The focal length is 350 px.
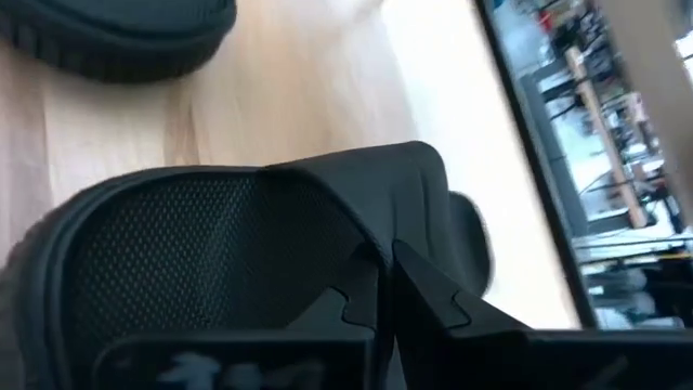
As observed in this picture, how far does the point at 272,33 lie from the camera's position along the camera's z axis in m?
0.208

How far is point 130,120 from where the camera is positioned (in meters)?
0.132

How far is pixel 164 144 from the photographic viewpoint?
13.9 centimetres

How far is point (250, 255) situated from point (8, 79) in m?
0.094

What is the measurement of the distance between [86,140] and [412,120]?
245 mm

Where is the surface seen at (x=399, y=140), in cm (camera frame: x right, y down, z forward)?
(4.0, -4.5, 28.1)

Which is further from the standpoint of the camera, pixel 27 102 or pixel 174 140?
pixel 174 140

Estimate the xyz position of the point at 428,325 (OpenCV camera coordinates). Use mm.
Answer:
(14, 24, 64)

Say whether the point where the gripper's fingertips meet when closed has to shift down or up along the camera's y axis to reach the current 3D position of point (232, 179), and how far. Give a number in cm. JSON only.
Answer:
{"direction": "up", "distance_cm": 2.5}

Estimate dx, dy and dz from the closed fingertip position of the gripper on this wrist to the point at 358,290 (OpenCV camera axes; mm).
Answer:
(-9, 1, -38)

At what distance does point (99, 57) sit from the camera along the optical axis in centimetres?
12.0

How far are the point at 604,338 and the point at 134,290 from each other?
0.112 meters

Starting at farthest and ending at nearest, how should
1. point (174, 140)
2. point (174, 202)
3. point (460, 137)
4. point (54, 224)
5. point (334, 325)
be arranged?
1. point (460, 137)
2. point (174, 140)
3. point (174, 202)
4. point (54, 224)
5. point (334, 325)

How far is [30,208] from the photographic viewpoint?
104 millimetres

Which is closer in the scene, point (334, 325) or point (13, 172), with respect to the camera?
point (334, 325)

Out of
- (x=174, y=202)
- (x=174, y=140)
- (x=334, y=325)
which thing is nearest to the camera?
(x=334, y=325)

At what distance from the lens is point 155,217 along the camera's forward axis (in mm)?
109

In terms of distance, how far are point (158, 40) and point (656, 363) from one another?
0.156 metres

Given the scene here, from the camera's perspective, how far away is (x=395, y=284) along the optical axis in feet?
0.281

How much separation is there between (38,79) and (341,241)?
4.54 inches

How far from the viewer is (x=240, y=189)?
0.428 feet

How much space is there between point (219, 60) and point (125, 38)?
0.186 ft

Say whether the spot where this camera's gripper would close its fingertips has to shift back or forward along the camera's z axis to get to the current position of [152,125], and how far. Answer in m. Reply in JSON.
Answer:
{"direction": "forward", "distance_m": 0.029}

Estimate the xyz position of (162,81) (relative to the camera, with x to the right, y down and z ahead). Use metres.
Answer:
(-0.079, -0.049, 0.147)

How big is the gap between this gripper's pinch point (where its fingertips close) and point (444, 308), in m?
0.046

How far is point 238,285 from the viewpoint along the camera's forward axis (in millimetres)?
124

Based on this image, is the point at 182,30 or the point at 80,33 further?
the point at 182,30
